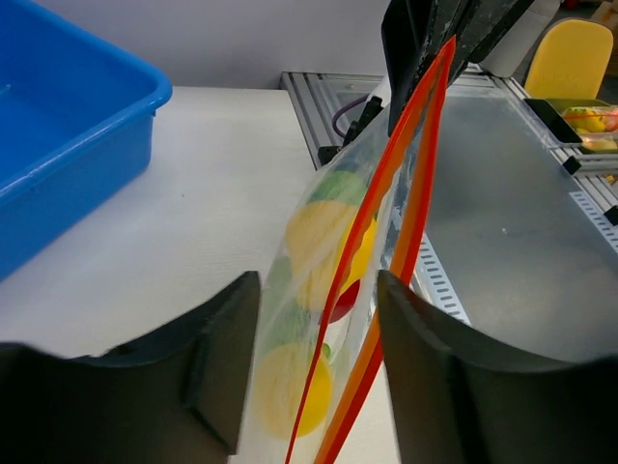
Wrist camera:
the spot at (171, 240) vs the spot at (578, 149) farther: The spot at (578, 149).
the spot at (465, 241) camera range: 556 millimeters.
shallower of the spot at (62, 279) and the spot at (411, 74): The spot at (411, 74).
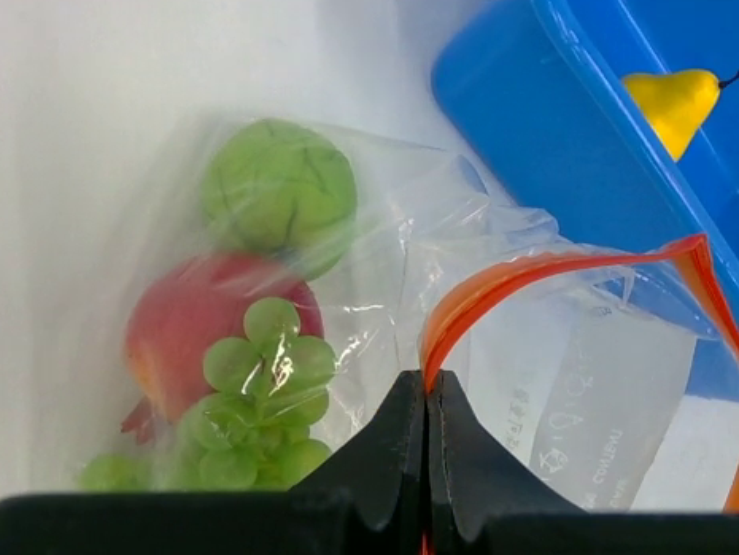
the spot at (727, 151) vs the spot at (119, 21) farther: The spot at (727, 151).
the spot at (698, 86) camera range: 412 millimeters.
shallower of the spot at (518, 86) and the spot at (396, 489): The spot at (396, 489).
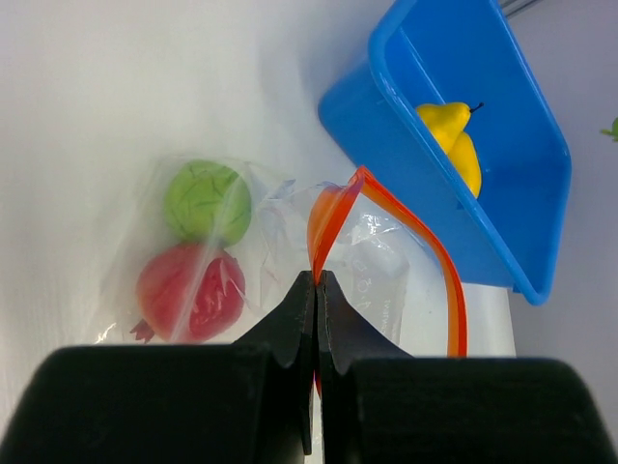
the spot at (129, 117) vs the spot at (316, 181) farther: The spot at (316, 181).
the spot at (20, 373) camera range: 244 millimeters.
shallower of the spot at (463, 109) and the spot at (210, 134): The spot at (210, 134).
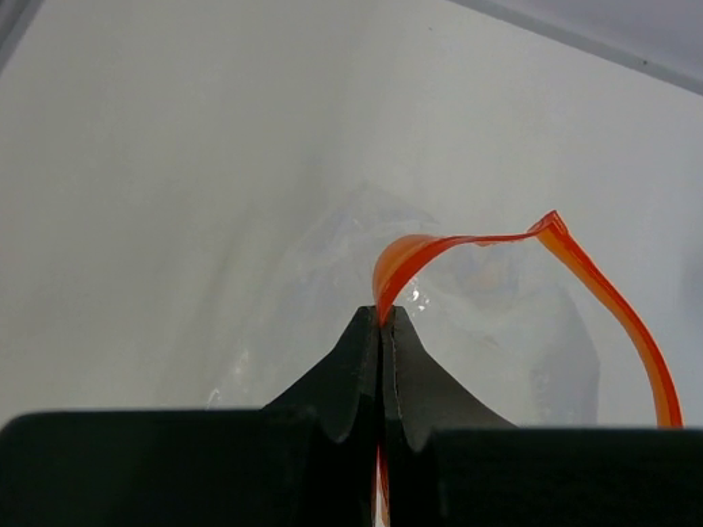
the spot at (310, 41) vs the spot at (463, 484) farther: The spot at (310, 41).
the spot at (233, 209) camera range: 428 millimeters.
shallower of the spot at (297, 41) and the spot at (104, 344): The spot at (104, 344).
